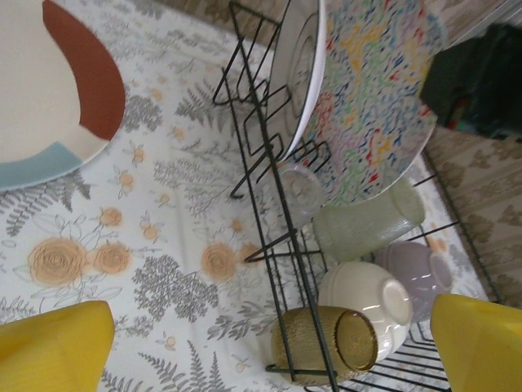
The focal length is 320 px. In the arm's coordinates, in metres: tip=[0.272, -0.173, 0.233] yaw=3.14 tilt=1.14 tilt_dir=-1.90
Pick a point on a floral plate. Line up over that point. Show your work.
Floral plate: pixel (373, 122)
Spot straight below the gripper: (111, 370)
Error right in the picture ≈ 0.171 m
Error up in the picture ≈ 0.222 m
Picture right, in the arm's axes = (cos(yaw), sin(yaw)) = (cos(3.14), sin(3.14)) = (-1.000, 0.002)
Picture up, in the arm's axes = (-sin(yaw), cos(yaw)) = (-0.002, -1.000)
Move = error right × picture right + error up × picture up = 0.171 × (-1.000, 0.002) + 0.222 × (-0.002, -1.000) = (-0.171, -0.222) m
Target = tip + move = (0.272, -0.173) + (-0.171, -0.222) = (0.101, -0.395) m
Length of the move = √((-0.171)² + (-0.222)²) = 0.280 m
Lined up to begin with (within 0.02 m)? 0.280 ≥ 0.02, so no
